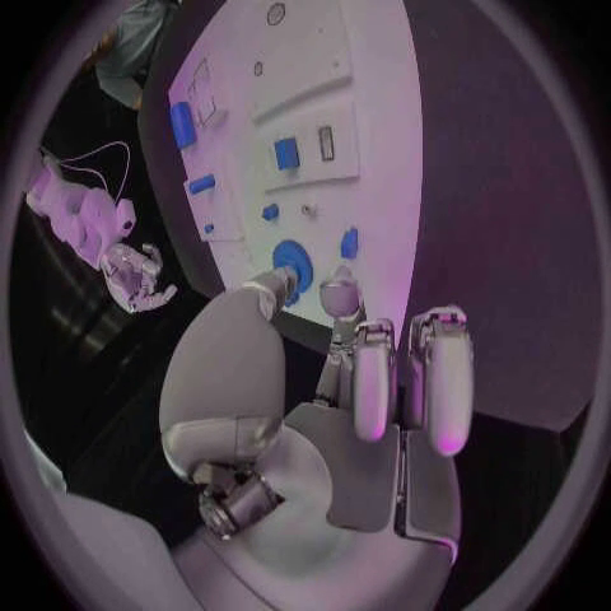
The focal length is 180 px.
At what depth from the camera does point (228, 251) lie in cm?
29.1

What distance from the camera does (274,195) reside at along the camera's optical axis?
182 mm

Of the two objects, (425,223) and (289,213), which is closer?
(425,223)

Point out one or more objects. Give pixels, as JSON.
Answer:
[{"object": "disc", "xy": [292, 262]}]

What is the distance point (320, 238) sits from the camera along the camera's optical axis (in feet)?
0.594

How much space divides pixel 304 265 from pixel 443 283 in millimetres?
147

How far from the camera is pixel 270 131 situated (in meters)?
0.138

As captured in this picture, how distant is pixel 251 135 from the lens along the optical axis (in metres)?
0.149

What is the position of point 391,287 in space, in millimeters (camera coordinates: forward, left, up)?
(166, -87, 15)

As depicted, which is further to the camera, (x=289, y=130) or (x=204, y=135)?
(x=204, y=135)

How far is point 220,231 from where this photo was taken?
0.262 m

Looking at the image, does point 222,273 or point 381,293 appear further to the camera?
point 222,273

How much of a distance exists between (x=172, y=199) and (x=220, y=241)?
196mm

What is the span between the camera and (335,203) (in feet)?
0.498

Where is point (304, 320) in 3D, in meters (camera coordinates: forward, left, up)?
(0.264, 0.004, -0.018)

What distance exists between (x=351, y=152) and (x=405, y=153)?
1.67 inches

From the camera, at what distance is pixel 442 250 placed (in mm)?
120

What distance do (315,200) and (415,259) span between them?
10.7 centimetres
